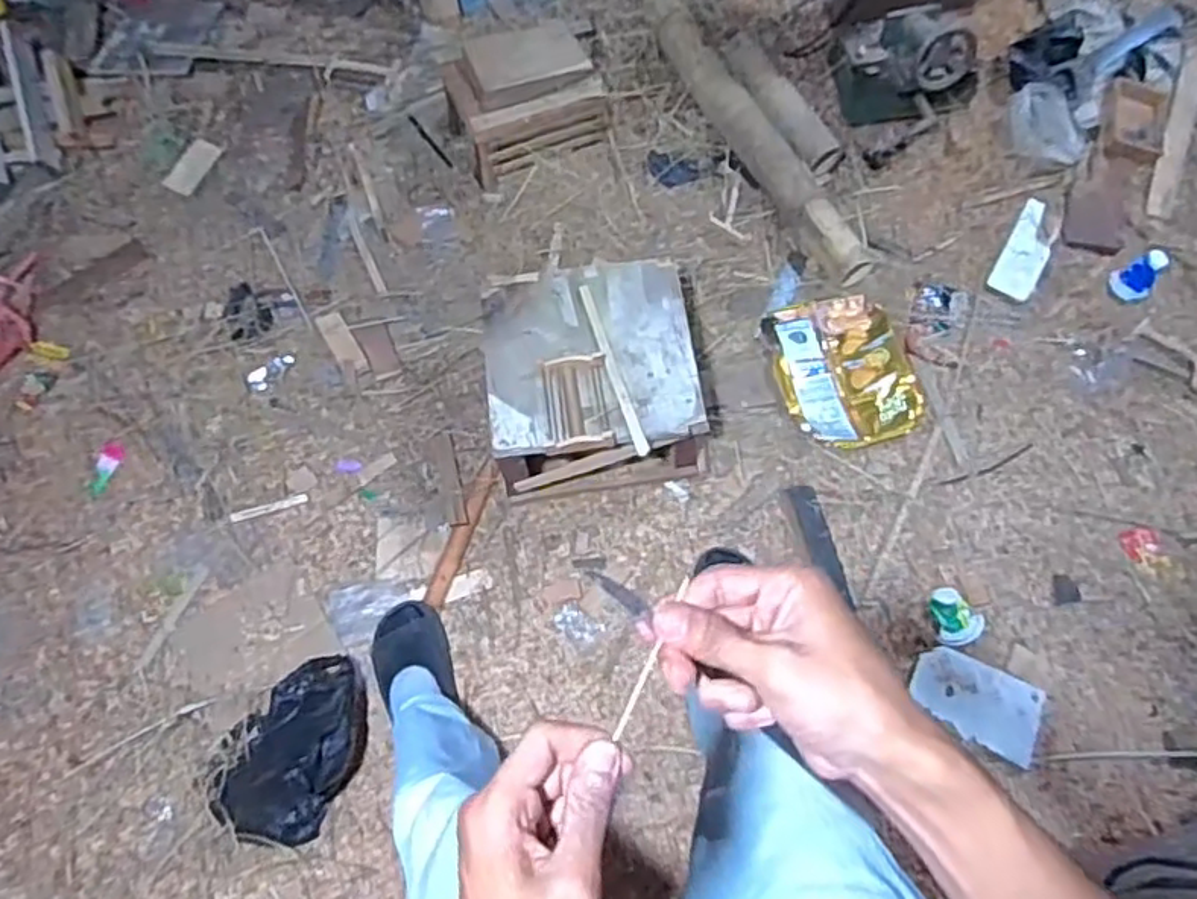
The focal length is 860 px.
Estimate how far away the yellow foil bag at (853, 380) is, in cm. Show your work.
Edge pixels: (820, 299), (868, 445)
True size ~ 26.5 cm
Size in pixels = sqrt((868 - 820)**2 + (445 - 299)**2) = 154 px
Distance = focal length * true size / size in pixels = 860 * 26.5 / 154 = 148.0 cm
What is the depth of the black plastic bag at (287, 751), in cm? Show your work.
Edge pixels: (351, 656), (240, 840)
True size ~ 28.6 cm
Size in pixels = sqrt((351 - 240)**2 + (840 - 656)**2) = 215 px
Distance = focal length * true size / size in pixels = 860 * 28.6 / 215 = 114.4 cm
